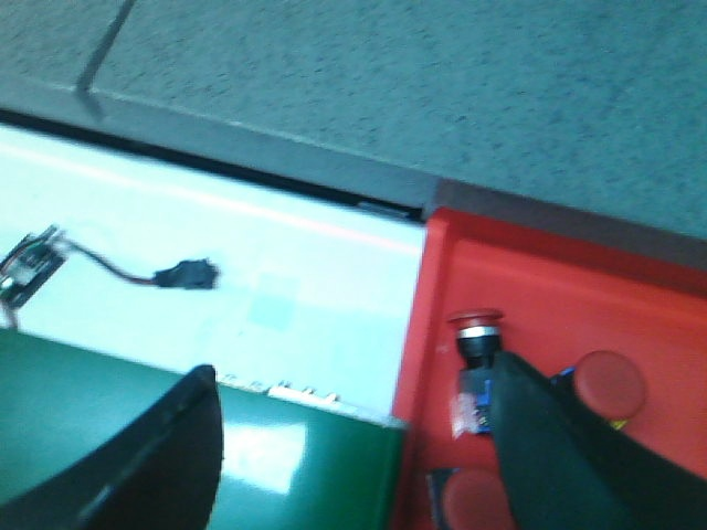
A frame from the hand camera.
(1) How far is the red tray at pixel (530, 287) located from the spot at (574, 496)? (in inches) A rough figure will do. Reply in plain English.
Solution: From the red tray at pixel (530, 287) to the spot at (574, 496) it is 13 inches.
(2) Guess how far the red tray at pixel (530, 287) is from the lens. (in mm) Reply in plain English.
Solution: From the lens, the red tray at pixel (530, 287) is about 397 millimeters away.
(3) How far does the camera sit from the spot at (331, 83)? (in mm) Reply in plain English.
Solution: The spot at (331, 83) lies at roughly 352 millimeters from the camera.
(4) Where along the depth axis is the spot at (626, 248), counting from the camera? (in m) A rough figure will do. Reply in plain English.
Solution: Relative to the camera, the spot at (626, 248) sits at a depth of 0.36 meters.
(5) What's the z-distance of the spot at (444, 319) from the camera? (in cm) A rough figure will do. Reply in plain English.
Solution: The spot at (444, 319) has a depth from the camera of 38 centimeters.
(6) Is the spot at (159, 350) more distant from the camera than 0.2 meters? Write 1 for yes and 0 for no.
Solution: 1
